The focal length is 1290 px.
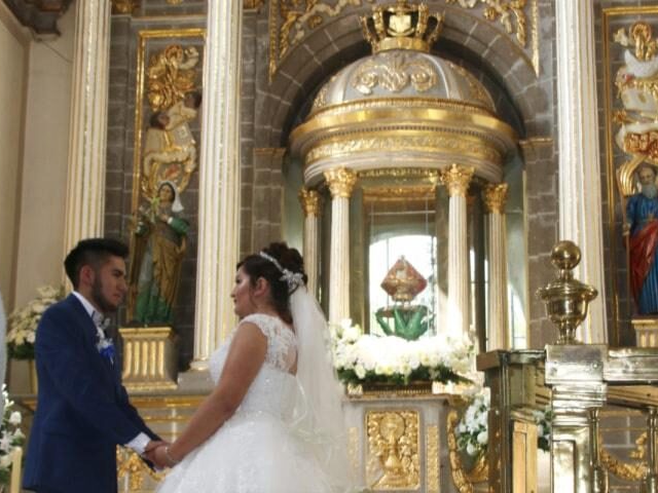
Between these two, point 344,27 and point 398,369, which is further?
point 344,27

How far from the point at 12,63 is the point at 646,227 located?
21.1ft

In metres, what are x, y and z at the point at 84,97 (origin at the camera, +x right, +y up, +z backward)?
(-2.28, 1.40, -12.06)

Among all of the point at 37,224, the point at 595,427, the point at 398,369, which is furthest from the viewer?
the point at 37,224

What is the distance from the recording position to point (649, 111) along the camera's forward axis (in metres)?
12.4

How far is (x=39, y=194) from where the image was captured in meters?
12.9

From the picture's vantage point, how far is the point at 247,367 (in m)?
4.90

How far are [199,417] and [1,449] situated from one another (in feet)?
13.5

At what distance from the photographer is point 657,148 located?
40.4ft

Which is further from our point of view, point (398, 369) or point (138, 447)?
point (398, 369)

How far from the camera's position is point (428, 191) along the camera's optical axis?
40.3ft

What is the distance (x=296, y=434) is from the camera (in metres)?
5.11

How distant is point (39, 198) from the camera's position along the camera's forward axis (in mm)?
12880

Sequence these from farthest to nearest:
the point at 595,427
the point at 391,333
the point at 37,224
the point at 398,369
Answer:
the point at 37,224, the point at 391,333, the point at 398,369, the point at 595,427

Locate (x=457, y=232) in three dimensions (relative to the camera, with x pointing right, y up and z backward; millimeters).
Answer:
(1163, 126, -11719)

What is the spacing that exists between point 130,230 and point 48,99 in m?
1.79

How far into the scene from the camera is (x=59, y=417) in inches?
191

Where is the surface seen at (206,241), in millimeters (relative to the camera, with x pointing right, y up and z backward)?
(-1090, 41, -11453)

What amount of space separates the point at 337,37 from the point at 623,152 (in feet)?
10.2

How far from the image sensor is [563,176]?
11423 millimetres

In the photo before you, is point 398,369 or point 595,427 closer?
point 595,427

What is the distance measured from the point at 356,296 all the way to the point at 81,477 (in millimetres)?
7400

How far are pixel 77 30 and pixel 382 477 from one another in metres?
5.84
